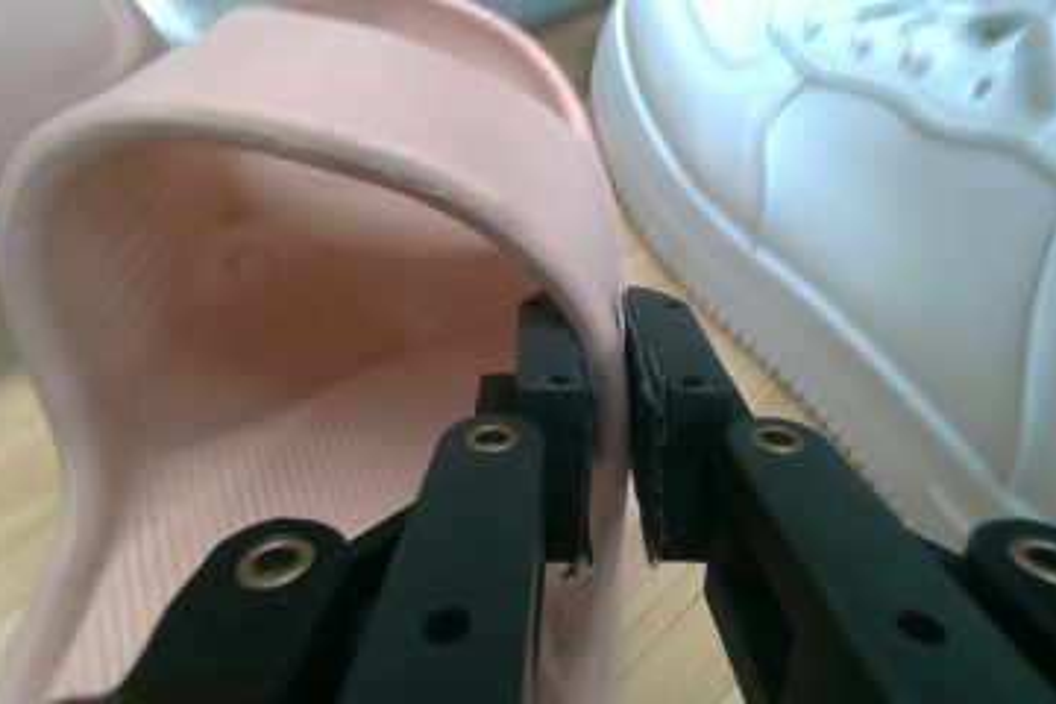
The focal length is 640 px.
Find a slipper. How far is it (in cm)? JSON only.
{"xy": [286, 221], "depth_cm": 14.1}
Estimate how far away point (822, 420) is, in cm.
18.5
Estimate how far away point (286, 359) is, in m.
0.150
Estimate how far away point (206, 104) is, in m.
0.081
